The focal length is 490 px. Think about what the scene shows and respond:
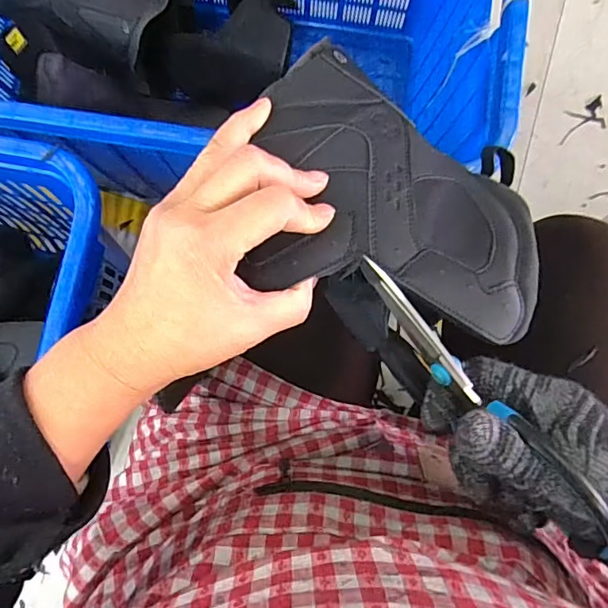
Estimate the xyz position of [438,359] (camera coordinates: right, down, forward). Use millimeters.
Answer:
(74, 30, 270)

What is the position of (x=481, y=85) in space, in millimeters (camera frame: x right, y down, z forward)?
(208, -257, 580)

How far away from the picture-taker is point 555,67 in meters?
0.950

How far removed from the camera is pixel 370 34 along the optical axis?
93.3 centimetres

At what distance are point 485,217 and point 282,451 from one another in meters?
0.212

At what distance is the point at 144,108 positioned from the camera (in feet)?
2.556

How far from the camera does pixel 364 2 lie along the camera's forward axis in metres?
0.895

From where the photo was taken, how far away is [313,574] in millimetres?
209

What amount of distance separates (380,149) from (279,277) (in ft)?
0.334

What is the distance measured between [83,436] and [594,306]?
15.16 inches

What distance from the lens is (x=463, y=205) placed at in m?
0.300

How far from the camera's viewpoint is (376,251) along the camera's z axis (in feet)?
0.902

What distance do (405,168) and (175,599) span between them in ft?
0.837

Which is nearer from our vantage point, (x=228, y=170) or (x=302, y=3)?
(x=228, y=170)

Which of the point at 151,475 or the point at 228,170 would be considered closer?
the point at 228,170

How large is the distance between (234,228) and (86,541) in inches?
10.54

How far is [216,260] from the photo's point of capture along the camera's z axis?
23.4 cm

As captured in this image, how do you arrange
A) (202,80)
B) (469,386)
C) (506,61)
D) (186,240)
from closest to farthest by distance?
(186,240) → (469,386) → (506,61) → (202,80)

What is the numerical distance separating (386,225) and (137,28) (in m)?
0.571

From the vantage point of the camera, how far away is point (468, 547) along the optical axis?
0.271 m

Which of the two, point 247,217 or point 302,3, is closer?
point 247,217

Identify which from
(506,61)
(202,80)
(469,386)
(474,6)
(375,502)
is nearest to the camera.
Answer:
(469,386)

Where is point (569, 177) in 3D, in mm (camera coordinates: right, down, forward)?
(499, -238, 928)
